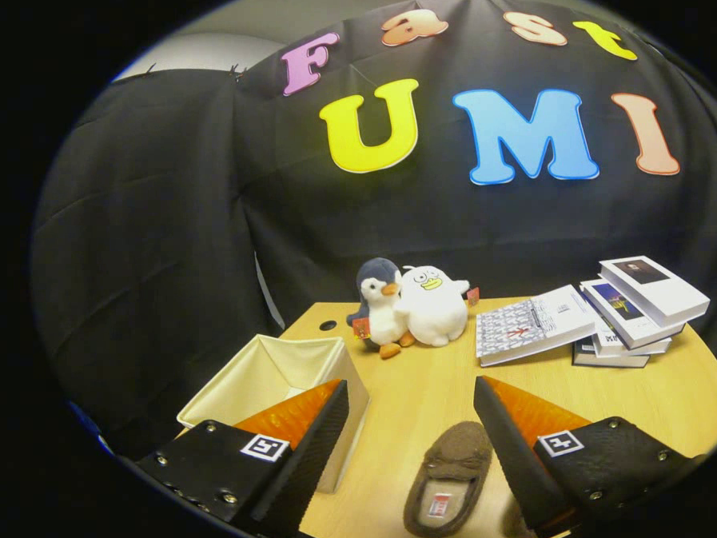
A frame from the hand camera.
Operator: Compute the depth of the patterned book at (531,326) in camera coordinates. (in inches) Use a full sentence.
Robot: The camera is separated from the patterned book at (531,326) by 16.7in.
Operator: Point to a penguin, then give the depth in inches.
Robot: (380,306), 22.1in
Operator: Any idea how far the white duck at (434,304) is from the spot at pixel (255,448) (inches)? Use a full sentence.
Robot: The direct distance between the white duck at (434,304) and the spot at pixel (255,448) works out to 19.9in.
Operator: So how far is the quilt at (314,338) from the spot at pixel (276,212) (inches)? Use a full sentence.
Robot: I can't find the quilt in this picture.
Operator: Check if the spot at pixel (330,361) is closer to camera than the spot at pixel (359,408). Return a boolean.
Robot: True
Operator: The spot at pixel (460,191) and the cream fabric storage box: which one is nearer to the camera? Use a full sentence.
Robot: Of the spot at pixel (460,191) and the cream fabric storage box, the camera is closer to the cream fabric storage box.
